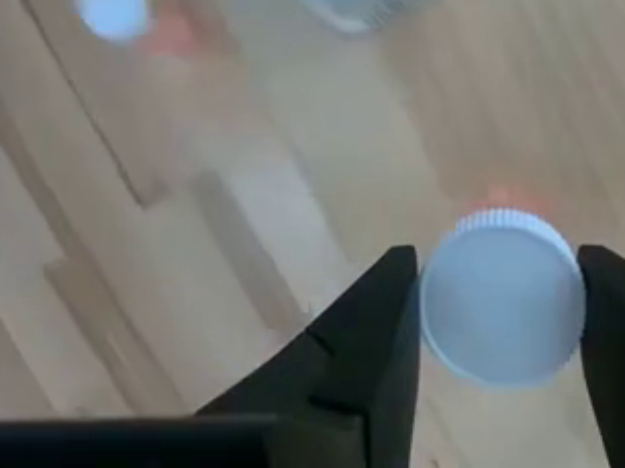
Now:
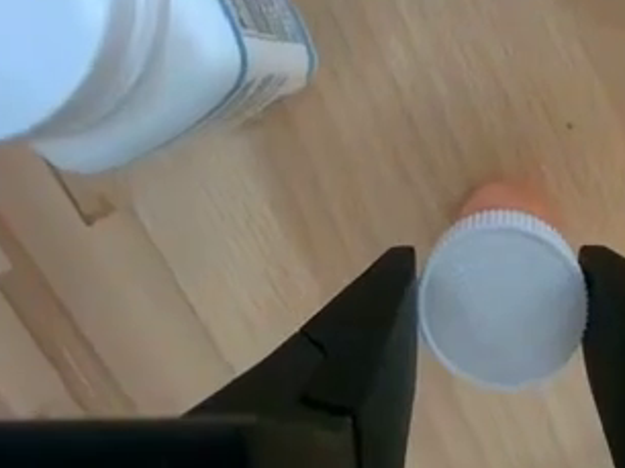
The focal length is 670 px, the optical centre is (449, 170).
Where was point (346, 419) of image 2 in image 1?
on the gripper
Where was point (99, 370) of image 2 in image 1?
[146, 359]
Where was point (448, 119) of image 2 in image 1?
[558, 23]
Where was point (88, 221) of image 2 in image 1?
[143, 206]
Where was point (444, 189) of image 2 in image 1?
[554, 87]
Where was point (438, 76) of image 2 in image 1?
out of view
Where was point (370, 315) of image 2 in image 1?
on the gripper
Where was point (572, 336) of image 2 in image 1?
on the gripper
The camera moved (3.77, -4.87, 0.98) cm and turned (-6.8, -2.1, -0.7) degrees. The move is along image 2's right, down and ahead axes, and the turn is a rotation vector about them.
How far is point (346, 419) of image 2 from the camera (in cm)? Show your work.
In image 1: it moves with the camera, so can't triangulate
Estimated depth ≈ 5.8 cm
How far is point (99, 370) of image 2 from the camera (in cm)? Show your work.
In image 1: (146, 359)
Lens distortion: small
Without the rotation = (146, 359) rotated by (6.8, 2.1, 0.7) degrees = (181, 270)
Disparity in y = 270 - 370 = -100 px
Pixels from centre = 270 - 170 = 100 px
Depth = (focal length * move down - pixels from centre * move ahead) / disparity = (670 * (-4.87) - 100 * 0.98) / (-100) = (-3262.9 - 98) / (-100) = -3360.9 / (-100) = 33.6 cm
